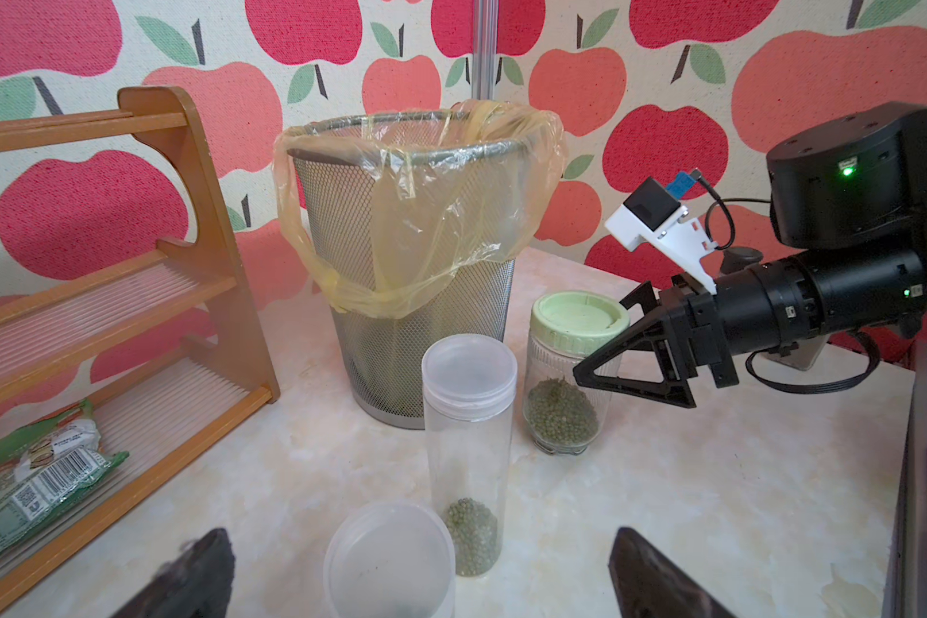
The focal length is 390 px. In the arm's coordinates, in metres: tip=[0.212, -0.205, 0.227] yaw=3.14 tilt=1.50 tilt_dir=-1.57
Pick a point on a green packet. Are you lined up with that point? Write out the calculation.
Green packet: pixel (37, 472)
Where the gripper would land, going straight down: below the image
Offset right in the image ≈ -0.344 m
Offset up in the image ≈ 0.173 m
Image right, in the arm's axes = (cos(yaw), sin(yaw)) = (cos(3.14), sin(3.14)) = (-1.000, 0.002)
Image up, in the arm's axes = (-sin(yaw), cos(yaw)) = (-0.002, -1.000)
Move = offset right × image right + offset up × image up = -0.344 × (-1.000, 0.002) + 0.173 × (-0.002, -1.000) = (0.344, -0.174) m
Goal = tip + move = (0.212, -0.205) + (0.344, -0.174) = (0.556, -0.379) m
Length of the move = √(0.344² + (-0.174)²) = 0.386 m
Lined up (within 0.02 m)? 0.386 ≥ 0.02, so no
